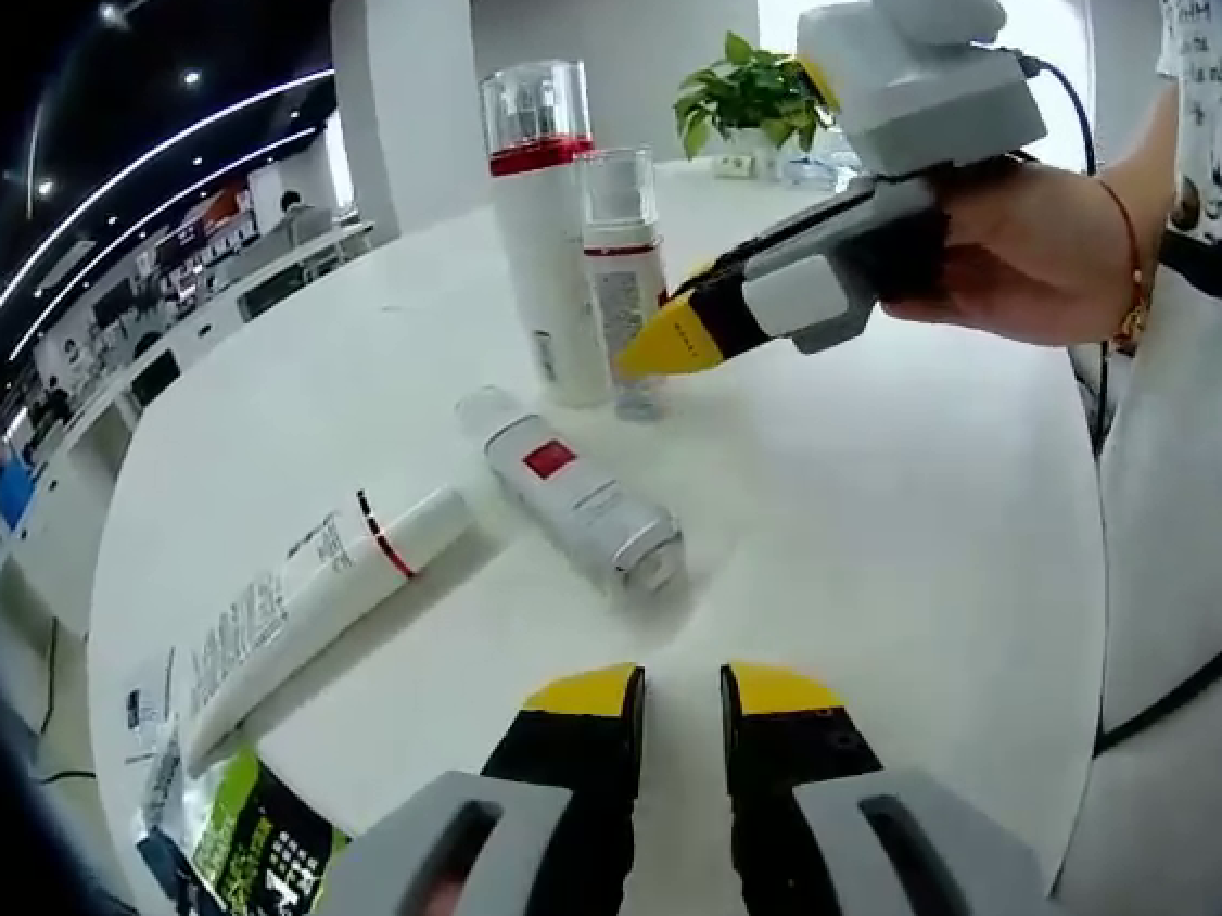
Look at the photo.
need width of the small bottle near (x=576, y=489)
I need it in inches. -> 1.1in.
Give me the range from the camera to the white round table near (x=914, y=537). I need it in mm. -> 152mm.
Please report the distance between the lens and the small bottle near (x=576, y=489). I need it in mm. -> 142mm.
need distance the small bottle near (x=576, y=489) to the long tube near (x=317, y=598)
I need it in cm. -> 10.2cm.
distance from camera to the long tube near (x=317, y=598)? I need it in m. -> 0.116m.
